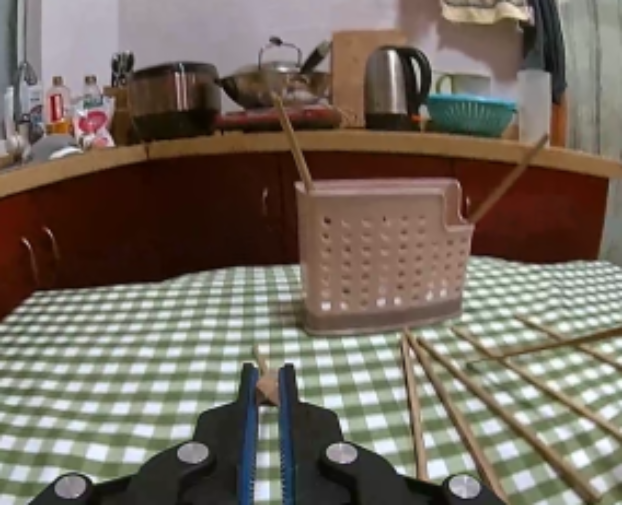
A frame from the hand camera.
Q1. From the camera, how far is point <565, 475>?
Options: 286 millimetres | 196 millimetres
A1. 196 millimetres

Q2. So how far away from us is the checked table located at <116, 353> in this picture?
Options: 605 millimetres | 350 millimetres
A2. 350 millimetres

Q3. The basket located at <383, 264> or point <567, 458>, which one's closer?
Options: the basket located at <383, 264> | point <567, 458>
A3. point <567, 458>

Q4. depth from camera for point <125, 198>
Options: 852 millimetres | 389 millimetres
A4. 852 millimetres

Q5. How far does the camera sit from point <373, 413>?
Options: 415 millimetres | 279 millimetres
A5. 279 millimetres

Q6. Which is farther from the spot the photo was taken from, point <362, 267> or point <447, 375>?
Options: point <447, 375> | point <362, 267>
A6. point <362, 267>

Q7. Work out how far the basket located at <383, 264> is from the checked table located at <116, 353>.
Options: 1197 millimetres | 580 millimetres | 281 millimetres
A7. 281 millimetres

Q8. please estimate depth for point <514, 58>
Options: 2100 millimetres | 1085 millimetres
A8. 1085 millimetres

